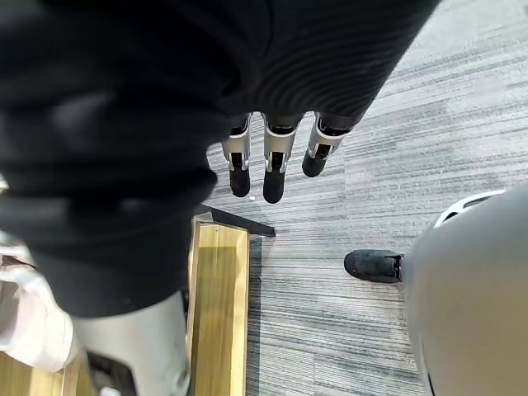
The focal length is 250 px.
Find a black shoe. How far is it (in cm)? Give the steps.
Pixel: (374, 266)
Opposite edges: (372, 281), (374, 250)
Size in pixels = √((374 - 372)² + (281 - 250)²) = 31 px
Physical size ≈ 6.3 cm
Distance from the camera = focal length · physical size / size in pixels = 250 · 6.3 / 31 = 50.8 cm
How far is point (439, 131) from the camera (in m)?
0.503
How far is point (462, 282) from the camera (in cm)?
14.2
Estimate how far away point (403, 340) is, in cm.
47.4
